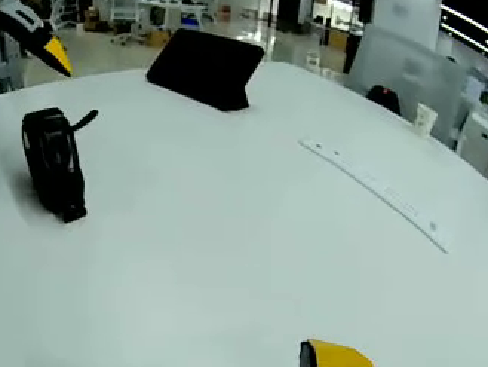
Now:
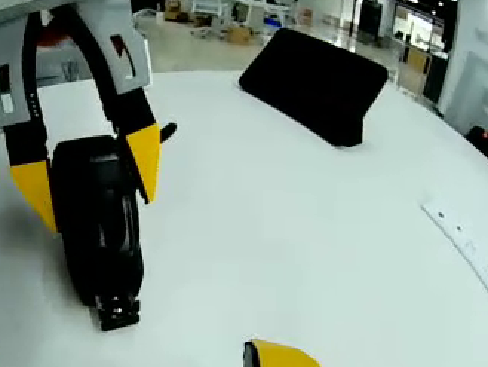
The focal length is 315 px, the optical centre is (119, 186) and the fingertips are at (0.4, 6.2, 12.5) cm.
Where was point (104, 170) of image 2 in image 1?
[54, 121]
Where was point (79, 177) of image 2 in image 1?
[44, 126]
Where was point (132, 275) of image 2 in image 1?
[82, 182]
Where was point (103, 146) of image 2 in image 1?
[52, 112]
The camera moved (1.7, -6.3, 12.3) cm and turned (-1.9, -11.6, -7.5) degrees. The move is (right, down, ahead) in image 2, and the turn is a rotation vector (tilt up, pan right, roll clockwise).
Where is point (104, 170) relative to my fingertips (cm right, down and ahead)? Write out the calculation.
In image 1: (54, 121)
Lens distortion: small
With the camera's turn undone = (54, 121) rotated by (1.9, 11.6, 7.5) degrees = (128, 108)
Parallax in y = 108 - 170 = -62 px
Pixels from centre = 108 - 186 = -78 px
Depth = (focal length * move down - pixels from centre * move ahead) / parallax = (315 * (-6.3) - (-78) * 12.3) / (-62) = (-1984.5 - (-959.4)) / (-62) = -1025.1 / (-62) = 16.5 cm
Right of the camera = (x - centre x) * depth / focal length = (104 - 119) * 16.5 / 315 = -0.8 cm
Down from the camera = (y - centre y) * depth / focal length = (170 - 186) * 16.5 / 315 = -0.8 cm
Offset = (right, down, depth) - fingertips = (-0.8, -0.8, 16.5) - (0.4, 6.2, 12.5) = (-1.2, -7.0, 4.0) cm
Would the fingertips close on that exact spot? no
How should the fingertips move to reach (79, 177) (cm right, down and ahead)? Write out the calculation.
In image 1: (44, 126)
Lens distortion: small
With the camera's turn undone = (44, 126) rotated by (1.9, 11.6, 7.5) degrees = (118, 112)
Parallax in y = 112 - 177 = -65 px
Pixels from centre = 112 - 186 = -74 px
Depth = (focal length * move down - pixels from centre * move ahead) / parallax = (315 * (-6.3) - (-74) * 12.3) / (-65) = (-1984.5 - (-910.2)) / (-65) = -1074.3 / (-65) = 16.5 cm
Right of the camera = (x - centre x) * depth / focal length = (79 - 119) * 16.5 / 315 = -2.1 cm
Down from the camera = (y - centre y) * depth / focal length = (177 - 186) * 16.5 / 315 = -0.5 cm
Offset = (right, down, depth) - fingertips = (-2.1, -0.5, 16.5) - (0.4, 6.2, 12.5) = (-2.5, -6.7, 4.0) cm
Would the fingertips close on that exact spot? no
